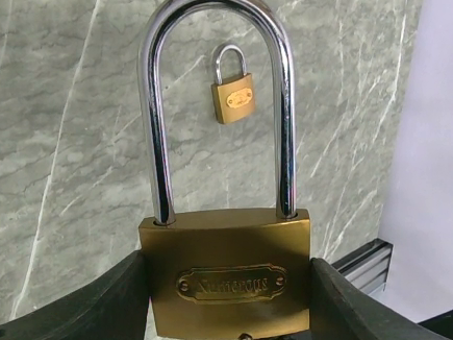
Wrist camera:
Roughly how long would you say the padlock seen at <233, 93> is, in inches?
2.3
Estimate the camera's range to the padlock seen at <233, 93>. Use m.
0.319
